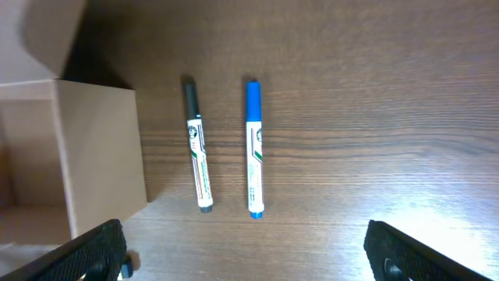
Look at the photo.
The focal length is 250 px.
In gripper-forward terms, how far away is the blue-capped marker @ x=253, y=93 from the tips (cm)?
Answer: Around 17.3 cm.
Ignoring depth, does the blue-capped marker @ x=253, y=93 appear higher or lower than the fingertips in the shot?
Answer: Higher.
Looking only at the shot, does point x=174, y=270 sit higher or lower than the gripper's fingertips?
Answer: Lower.
